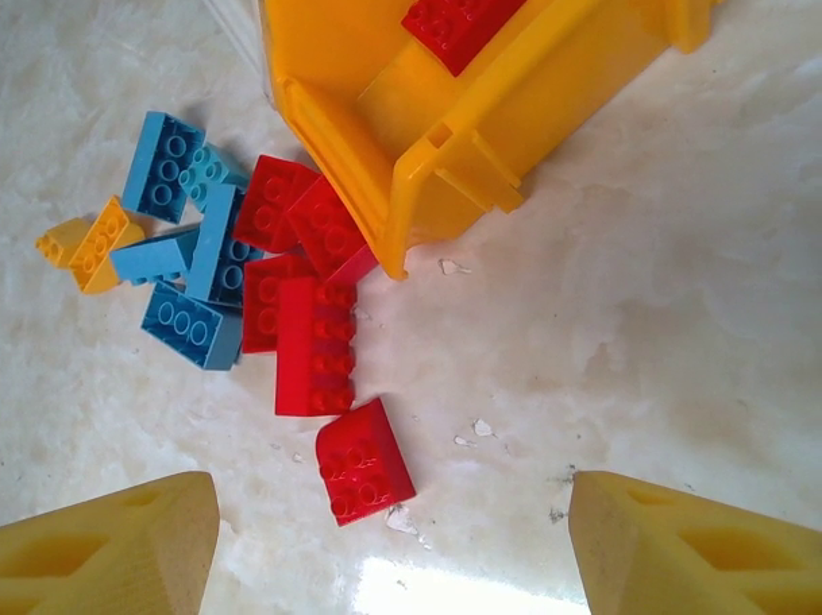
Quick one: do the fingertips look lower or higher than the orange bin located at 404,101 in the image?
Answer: lower
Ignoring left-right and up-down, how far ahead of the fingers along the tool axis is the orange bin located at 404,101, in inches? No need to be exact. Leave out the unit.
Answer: 8
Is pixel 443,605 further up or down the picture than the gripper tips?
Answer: down
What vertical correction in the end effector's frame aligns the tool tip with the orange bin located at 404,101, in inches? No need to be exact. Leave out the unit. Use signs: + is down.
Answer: -2
